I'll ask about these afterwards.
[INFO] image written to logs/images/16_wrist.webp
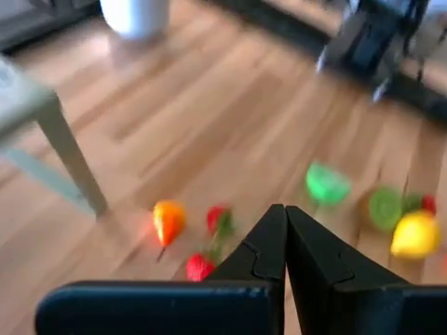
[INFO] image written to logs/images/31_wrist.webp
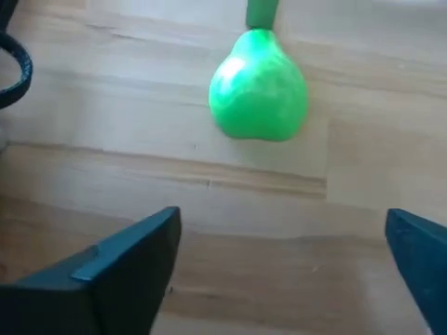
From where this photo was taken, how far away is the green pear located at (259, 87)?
12.8cm.

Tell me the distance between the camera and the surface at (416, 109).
14.9cm.

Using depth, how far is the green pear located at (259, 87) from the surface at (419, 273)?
9.0cm.

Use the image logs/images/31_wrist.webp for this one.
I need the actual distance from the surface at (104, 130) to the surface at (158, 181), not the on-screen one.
3.6cm.

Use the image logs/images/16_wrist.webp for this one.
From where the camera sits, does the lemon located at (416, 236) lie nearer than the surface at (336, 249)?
Nope.

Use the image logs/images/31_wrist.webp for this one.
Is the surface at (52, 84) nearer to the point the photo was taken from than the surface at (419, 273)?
Nope.

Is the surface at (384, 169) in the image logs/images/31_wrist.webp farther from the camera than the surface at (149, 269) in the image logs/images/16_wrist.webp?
Nope.

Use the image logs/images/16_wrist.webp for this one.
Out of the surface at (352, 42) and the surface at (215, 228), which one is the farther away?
The surface at (352, 42).

